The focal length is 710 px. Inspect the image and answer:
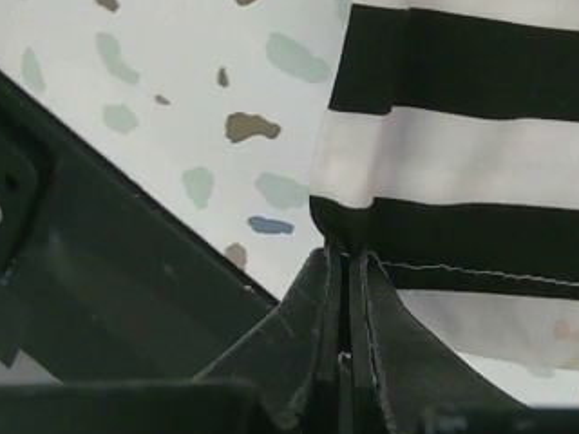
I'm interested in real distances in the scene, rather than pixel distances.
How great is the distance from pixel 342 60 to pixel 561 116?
0.187 ft

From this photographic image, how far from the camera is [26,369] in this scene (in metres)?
0.33

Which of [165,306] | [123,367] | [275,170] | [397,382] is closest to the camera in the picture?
[397,382]

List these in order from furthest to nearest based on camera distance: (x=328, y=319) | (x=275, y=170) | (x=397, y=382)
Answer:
(x=275, y=170) > (x=328, y=319) > (x=397, y=382)

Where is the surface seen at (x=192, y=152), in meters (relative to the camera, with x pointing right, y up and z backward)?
(-0.031, 0.021, -0.236)

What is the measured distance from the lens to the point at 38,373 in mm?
323

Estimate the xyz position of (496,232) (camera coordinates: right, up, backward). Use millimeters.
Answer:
(55, -4, -184)

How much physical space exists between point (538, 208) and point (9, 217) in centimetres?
19.2

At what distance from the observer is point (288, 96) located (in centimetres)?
21.0

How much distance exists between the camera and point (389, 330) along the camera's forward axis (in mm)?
98

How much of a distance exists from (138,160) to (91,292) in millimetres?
65

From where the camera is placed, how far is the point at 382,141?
183 millimetres

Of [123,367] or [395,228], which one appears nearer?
[395,228]

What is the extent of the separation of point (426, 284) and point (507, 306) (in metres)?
0.02

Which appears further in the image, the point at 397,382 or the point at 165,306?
the point at 165,306

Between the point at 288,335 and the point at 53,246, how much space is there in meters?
0.21

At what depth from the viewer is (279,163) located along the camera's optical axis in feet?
0.73

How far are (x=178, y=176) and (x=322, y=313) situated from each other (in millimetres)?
147

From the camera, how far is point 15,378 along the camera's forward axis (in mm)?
332

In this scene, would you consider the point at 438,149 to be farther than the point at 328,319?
Yes

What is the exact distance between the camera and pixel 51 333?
12.08 inches

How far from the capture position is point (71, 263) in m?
0.28

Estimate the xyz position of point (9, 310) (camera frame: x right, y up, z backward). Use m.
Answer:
(-0.117, -0.039, -0.312)
